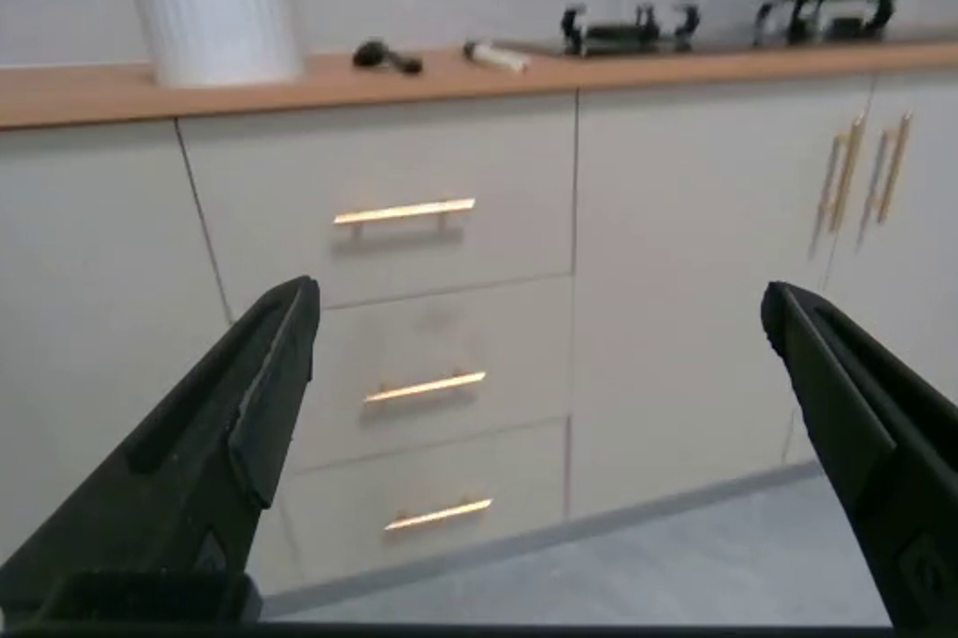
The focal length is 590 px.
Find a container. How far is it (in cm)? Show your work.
Position in the image: (216, 33)
Opposite edges: (148, 38), (293, 33)
Span in the image = sqrt((293 - 148)**2 + (38 - 33)**2) = 145 px
True span ~ 14.1 cm
Depth = focal length * true span / span in the image = 590 * 14.1 / 145 = 57.4 cm
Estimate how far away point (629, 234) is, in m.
0.811
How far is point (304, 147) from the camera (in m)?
0.623
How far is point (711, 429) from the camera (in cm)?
107.6
